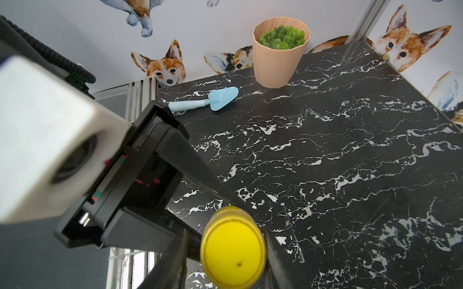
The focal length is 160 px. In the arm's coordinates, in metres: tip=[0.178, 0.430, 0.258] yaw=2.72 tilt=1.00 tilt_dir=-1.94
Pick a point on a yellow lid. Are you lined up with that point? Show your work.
Yellow lid: at (232, 250)
Spot straight below the gripper: (225, 238)
Error right in the picture: about 0.005 m
Error up in the picture: about -0.006 m
Picture right, in the arm's axes = (cos(yaw), sin(yaw)) = (cos(2.72), sin(2.72)) = (-0.912, 0.409)
Picture up, in the arm's axes = (-sin(yaw), cos(yaw)) = (-0.409, -0.912)
Move = error right * picture right + error up * picture up = 0.005 * (-0.912, 0.409) + (-0.006) * (-0.409, -0.912) = (-0.002, 0.008) m
Target = tip + move = (0.178, 0.430) + (-0.002, 0.008) = (0.176, 0.438) m
Length of the move = sqrt((-0.002)^2 + 0.008^2) = 0.008 m
Lined up (within 0.02 m)? 0.008 < 0.02, so yes
